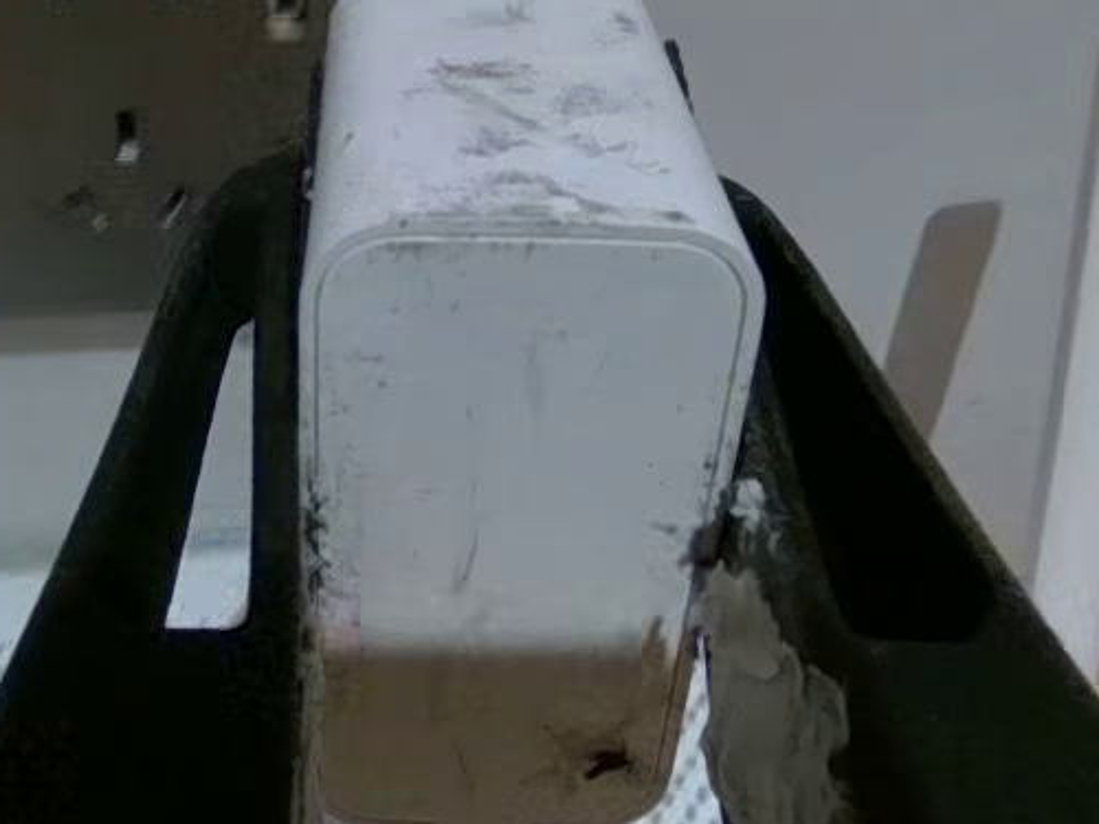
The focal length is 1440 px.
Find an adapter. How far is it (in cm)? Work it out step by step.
Location: (522, 379)
Opposite edges: (299, 407), (742, 434)
Span in pixels = √((742 − 299)² + (434 − 407)²) = 444 px
Actual span ≈ 2.9 cm
Depth = focal length × actual span ÷ span in pixels = 1440 × 2.9 ÷ 444 = 9.4 cm
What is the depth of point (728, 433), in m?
0.095
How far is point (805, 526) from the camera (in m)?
0.088
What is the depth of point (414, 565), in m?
0.100
